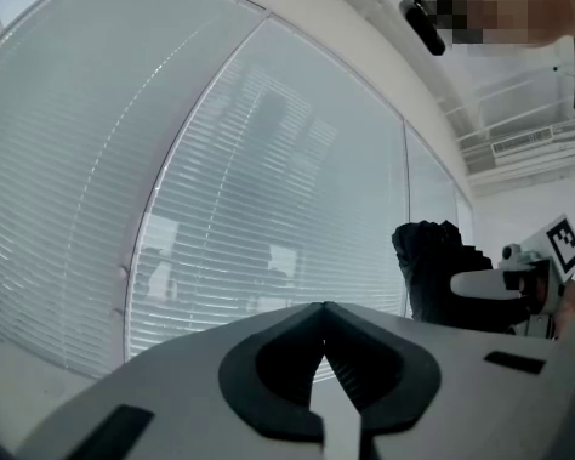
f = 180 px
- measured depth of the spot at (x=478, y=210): 191.3 cm.
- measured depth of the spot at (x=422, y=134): 114.6 cm.
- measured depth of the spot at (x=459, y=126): 171.5 cm.
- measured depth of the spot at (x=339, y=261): 62.8 cm.
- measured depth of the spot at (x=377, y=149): 81.0 cm.
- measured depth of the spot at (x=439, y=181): 119.2 cm.
